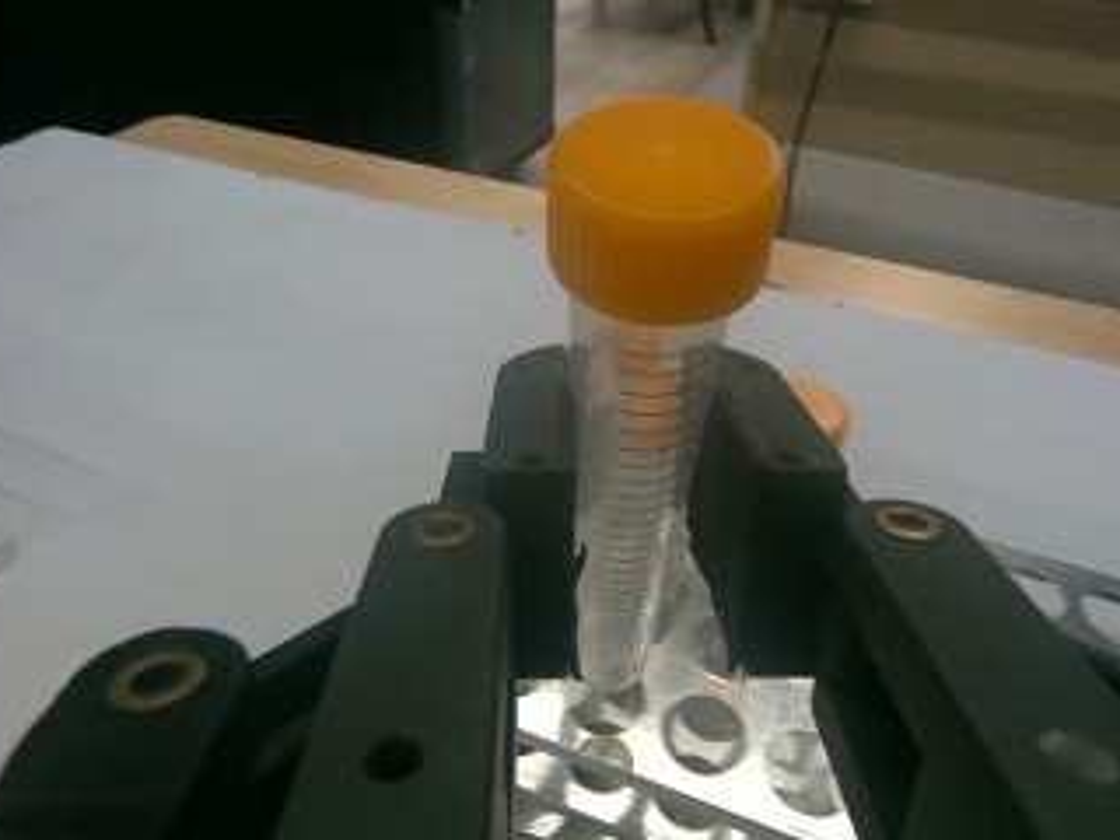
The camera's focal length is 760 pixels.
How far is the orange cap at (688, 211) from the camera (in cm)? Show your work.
Real span ≈ 1.9 cm
Edge pixels: (547, 211), (778, 211)
Span in pixels = 778 − 547 = 231 px
Distance = focal length × real span / span in pixels = 760 × 1.9 / 231 = 6.3 cm
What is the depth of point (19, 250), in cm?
45.4
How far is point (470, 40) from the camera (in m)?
1.579
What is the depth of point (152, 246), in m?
0.461
